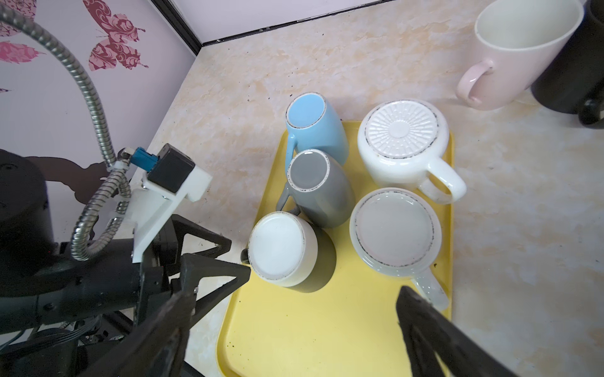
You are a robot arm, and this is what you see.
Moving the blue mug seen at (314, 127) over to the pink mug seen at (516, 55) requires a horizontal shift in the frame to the right.
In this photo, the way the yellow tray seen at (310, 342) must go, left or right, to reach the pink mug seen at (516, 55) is right.
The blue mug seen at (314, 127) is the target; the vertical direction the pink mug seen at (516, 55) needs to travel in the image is down.
